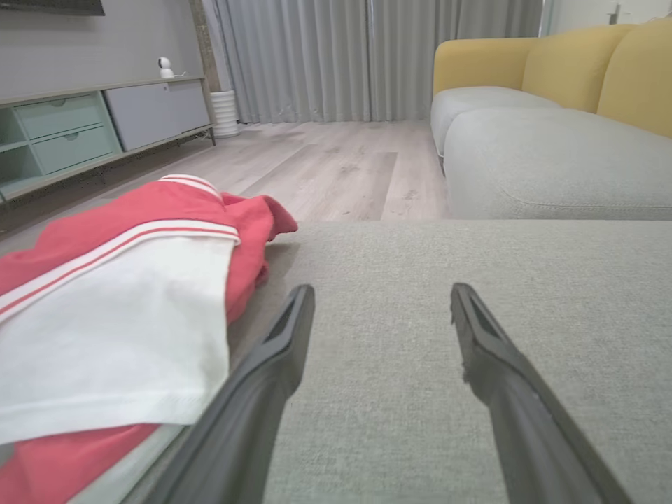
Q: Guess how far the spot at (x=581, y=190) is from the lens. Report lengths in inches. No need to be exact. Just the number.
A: 21
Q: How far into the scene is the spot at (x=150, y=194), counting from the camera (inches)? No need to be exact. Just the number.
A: 11
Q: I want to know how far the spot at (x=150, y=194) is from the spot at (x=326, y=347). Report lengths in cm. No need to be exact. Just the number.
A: 17
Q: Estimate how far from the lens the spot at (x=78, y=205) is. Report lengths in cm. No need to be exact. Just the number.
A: 178
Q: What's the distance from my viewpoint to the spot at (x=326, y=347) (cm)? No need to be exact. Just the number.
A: 23
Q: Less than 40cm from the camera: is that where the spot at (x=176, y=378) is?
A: Yes
